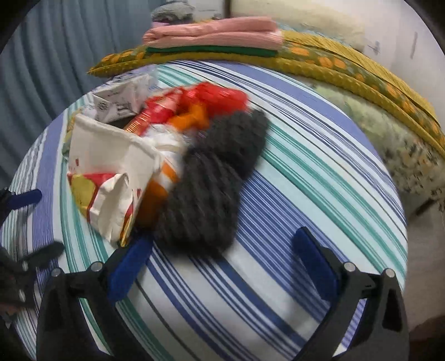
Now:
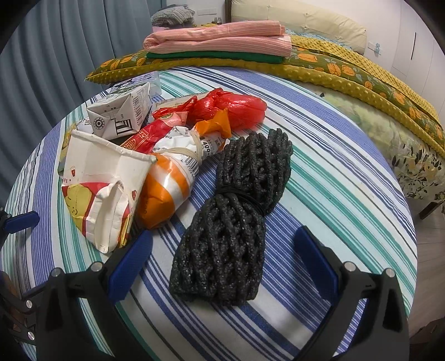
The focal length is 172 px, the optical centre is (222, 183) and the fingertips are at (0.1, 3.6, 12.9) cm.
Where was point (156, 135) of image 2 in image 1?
[152, 116]
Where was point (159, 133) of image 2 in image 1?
[155, 115]
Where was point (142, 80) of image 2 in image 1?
[141, 72]
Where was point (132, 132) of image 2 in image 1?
[132, 114]
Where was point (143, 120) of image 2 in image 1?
[141, 105]
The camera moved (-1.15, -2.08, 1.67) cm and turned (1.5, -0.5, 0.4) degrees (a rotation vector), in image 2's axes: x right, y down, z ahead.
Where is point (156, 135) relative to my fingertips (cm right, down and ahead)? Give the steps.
Match in image 1: (152, 116)
Lens distortion: too large to triangulate
Depth ≈ 13.9 cm
Right of the camera ≈ -5.9 cm
Down from the camera ≈ -4.3 cm
From the fingertips = (right, down, depth) - fingertips = (-5.9, -4.3, 13.9) - (0.1, 3.6, 12.9) = (-6.0, -7.9, 1.0) cm
Between the fingers? no
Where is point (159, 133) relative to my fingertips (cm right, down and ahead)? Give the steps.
Match in image 1: (155, 115)
Lens distortion: too large to triangulate
Depth ≈ 14.0 cm
Right of the camera ≈ -5.6 cm
Down from the camera ≈ -4.4 cm
From the fingertips = (right, down, depth) - fingertips = (-5.6, -4.4, 14.0) - (0.1, 3.6, 12.9) = (-5.7, -8.0, 1.1) cm
Between the fingers? no
